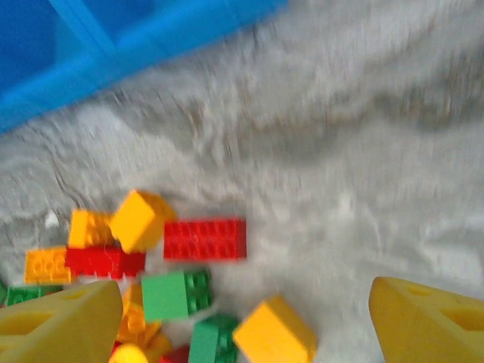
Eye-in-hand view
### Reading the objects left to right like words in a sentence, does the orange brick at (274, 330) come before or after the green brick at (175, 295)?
after

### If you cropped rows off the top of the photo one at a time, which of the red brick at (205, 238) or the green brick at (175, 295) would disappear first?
the red brick

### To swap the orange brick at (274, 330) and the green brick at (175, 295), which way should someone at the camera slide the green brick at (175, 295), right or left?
right

